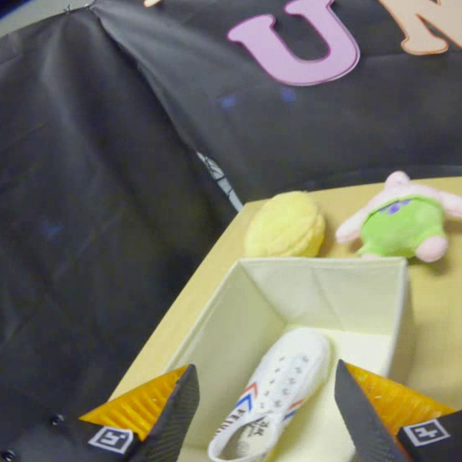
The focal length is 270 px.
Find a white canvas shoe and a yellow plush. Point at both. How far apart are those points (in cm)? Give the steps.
White canvas shoe: at (289, 376), depth ≈ 27.3 cm
Yellow plush: at (285, 231), depth ≈ 47.2 cm
Gap in the image plane ≈ 20.7 cm
Depth gap = 47.2 - 27.3 = 19.9 cm
Distance = √(gap in the image plane² + depth gap²) = √(20.7² + 19.9²) = 28.7 cm
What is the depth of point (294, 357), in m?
0.292
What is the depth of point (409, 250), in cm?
34.8
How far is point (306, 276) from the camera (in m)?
0.279
